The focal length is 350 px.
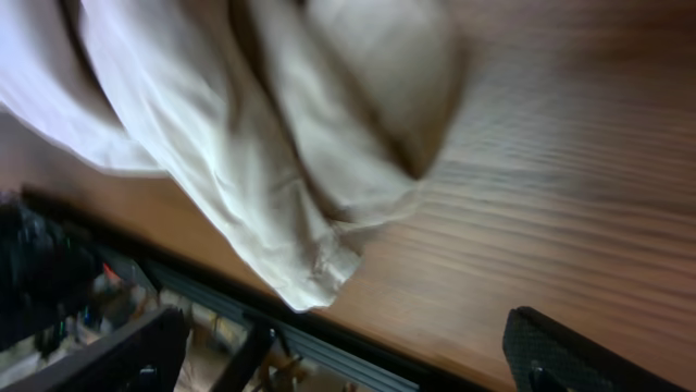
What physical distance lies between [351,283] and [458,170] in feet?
0.450

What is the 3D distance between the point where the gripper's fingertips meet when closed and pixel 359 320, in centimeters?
20.9

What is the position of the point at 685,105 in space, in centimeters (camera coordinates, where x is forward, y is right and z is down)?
(10.5, 10.3, -2.7)

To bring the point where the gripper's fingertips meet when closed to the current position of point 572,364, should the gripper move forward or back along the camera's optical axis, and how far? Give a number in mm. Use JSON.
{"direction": "back", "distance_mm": 27}

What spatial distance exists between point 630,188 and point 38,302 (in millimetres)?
490

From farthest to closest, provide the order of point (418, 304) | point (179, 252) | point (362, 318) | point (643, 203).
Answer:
1. point (179, 252)
2. point (362, 318)
3. point (418, 304)
4. point (643, 203)

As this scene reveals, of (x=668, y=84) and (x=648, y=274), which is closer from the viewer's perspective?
(x=668, y=84)

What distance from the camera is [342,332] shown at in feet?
1.017

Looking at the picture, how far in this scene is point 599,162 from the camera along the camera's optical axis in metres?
0.127

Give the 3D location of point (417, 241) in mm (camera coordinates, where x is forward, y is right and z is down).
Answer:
(199, 41, 26)

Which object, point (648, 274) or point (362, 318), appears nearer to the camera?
point (648, 274)

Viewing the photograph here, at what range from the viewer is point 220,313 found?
0.367 m

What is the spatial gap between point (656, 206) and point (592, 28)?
71 mm

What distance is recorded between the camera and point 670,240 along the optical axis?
0.438 feet

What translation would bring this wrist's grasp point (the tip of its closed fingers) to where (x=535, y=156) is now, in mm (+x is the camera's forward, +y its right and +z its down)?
(42, 74, -50)

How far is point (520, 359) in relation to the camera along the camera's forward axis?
0.287 feet

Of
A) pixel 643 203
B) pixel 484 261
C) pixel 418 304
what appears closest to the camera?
pixel 643 203

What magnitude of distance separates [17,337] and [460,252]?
1.413 feet

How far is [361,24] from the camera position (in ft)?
0.431

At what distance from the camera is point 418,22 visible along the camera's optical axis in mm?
124

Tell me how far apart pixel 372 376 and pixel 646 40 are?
0.950 ft

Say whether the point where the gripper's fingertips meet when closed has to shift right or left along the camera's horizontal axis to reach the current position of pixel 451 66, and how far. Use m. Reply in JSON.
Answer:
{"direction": "right", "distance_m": 0.039}

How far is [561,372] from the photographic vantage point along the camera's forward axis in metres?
0.072

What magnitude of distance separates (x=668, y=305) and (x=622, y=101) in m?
0.102

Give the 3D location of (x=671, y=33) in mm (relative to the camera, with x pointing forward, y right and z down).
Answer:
(97, 90, -45)

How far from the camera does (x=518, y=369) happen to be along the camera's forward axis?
0.291ft
